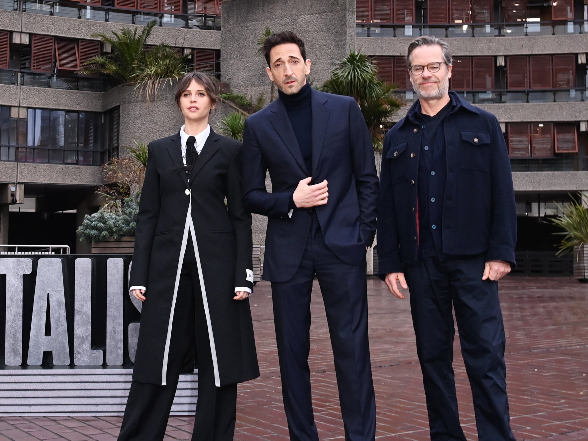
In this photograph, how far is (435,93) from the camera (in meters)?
4.30

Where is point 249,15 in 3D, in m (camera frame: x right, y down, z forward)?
(-1.31, -6.08, 24.41)

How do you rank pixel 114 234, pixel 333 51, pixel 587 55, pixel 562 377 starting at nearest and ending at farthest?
pixel 562 377, pixel 114 234, pixel 333 51, pixel 587 55

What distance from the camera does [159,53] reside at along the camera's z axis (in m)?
26.6

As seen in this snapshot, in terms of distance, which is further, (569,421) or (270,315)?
(270,315)

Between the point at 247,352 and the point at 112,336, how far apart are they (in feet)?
5.63

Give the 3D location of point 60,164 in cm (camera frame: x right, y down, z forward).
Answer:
(-907, -219, 3193)

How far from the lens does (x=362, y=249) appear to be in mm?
4139

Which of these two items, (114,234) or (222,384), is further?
(114,234)

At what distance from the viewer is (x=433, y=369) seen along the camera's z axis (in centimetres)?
429

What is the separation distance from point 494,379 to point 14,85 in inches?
1223

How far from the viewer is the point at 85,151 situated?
106 ft

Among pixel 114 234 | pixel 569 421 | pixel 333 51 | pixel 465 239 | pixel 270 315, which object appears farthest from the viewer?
pixel 333 51

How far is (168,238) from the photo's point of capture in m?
4.34

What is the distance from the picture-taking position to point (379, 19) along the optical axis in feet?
124

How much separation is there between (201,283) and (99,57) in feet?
98.0

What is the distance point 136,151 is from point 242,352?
62.8 ft

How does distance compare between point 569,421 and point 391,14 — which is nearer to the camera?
point 569,421

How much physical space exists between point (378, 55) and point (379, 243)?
33.2 m

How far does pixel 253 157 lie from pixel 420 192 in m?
0.87

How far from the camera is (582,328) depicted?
1109 centimetres

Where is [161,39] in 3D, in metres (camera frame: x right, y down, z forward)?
(-5.64, -7.73, 34.99)

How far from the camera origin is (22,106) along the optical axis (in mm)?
31968
